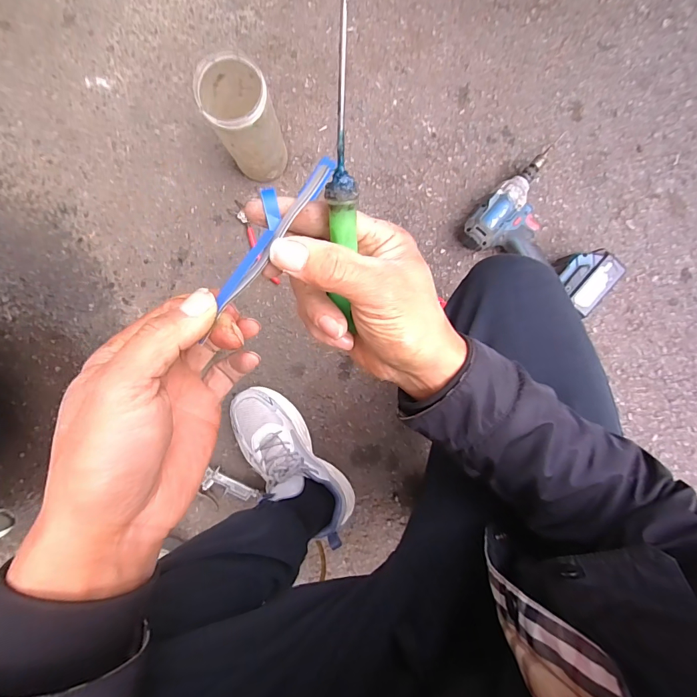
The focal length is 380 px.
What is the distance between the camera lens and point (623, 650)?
0.183 meters

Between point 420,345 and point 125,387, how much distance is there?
154 millimetres

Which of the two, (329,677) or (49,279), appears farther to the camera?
(49,279)

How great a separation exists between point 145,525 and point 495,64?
30.94 inches

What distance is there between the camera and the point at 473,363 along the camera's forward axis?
245mm

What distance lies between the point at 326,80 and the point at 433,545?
694mm

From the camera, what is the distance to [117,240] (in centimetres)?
64.6

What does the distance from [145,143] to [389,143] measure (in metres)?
0.407

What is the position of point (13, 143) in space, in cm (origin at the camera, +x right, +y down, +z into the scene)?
(-55.4, -33.8, 62.7)

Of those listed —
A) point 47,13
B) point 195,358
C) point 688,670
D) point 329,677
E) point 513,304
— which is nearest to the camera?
point 688,670

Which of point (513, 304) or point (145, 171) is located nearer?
point (513, 304)

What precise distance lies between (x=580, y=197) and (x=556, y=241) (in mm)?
82

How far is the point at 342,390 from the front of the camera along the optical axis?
676 mm

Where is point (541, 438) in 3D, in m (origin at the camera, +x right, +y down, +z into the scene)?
(0.134, 0.063, 0.263)

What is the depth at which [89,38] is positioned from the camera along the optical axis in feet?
2.007

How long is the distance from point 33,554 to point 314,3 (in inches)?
31.42

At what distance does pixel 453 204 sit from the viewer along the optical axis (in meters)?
0.652

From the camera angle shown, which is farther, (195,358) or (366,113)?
(366,113)

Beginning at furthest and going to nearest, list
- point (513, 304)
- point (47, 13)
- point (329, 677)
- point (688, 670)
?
point (47, 13)
point (513, 304)
point (329, 677)
point (688, 670)

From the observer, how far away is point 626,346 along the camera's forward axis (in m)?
0.684

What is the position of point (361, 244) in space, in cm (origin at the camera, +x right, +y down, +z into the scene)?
(0.8, -6.4, 23.2)

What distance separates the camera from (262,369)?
2.214 feet

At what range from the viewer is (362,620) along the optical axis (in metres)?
0.336
